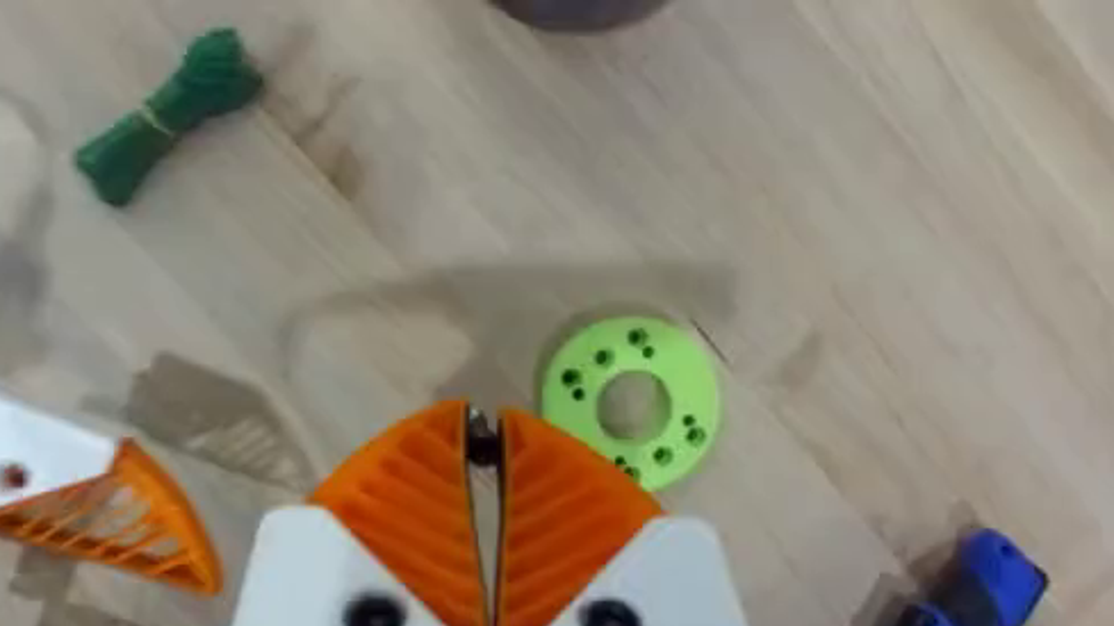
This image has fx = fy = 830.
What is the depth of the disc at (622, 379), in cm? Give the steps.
Real size ~ 8.8 cm
Opposite edges: (568, 341), (711, 442)
Size in the image = sqrt((711 - 568)**2 + (442 - 341)**2) = 175 px
Depth = focal length * real size / size in the image = 830 * 8.8 / 175 = 41.7 cm
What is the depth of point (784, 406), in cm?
43.3
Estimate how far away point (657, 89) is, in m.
0.410
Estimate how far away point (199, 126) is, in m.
0.405
